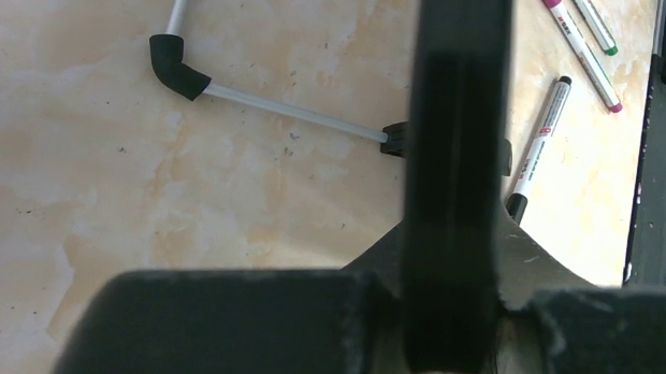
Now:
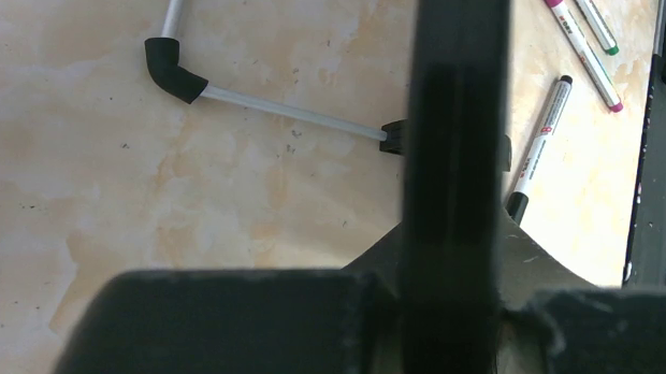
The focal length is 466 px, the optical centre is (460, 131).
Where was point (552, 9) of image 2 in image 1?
[551, 9]
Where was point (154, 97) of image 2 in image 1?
[151, 100]
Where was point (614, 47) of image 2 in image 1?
[614, 48]
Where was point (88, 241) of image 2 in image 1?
[85, 245]
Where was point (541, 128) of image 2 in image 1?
[540, 129]
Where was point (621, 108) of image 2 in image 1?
[620, 108]
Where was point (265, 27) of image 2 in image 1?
[263, 30]
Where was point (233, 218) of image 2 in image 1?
[231, 222]
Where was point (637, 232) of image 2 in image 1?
[637, 233]
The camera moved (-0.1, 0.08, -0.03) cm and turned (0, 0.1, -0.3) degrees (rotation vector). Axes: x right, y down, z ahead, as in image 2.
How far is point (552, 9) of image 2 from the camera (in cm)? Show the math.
Match in image 1: (551, 9)
Lens distortion: small
Without the rotation = (551, 9) rotated by (0, -0.1, 0.3) degrees = (551, 10)
Shift in x = 551 - 552 = -1 px, too small to triangulate
Depth by eye ~ 33.5 cm
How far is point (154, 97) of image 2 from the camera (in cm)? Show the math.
Match in image 1: (151, 100)
Lens distortion: small
Without the rotation = (151, 100) rotated by (0, -0.1, 0.3) degrees = (150, 98)
Shift in x = 150 - 154 = -4 px, too small to triangulate
Depth by eye ~ 16.8 cm
